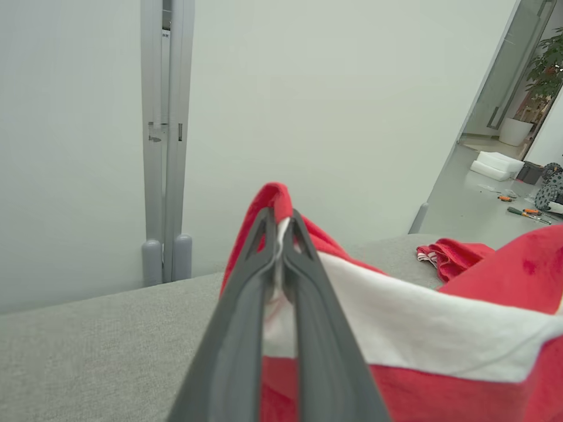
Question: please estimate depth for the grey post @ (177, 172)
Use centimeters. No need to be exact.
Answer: 57 cm

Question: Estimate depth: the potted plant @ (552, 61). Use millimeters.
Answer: 3794 mm

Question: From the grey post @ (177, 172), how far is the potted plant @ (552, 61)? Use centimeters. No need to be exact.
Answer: 545 cm

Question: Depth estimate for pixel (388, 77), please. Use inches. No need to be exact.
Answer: 29 in

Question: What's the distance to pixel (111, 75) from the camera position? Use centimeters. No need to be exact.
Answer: 43 cm

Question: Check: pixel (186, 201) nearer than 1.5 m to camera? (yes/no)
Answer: yes

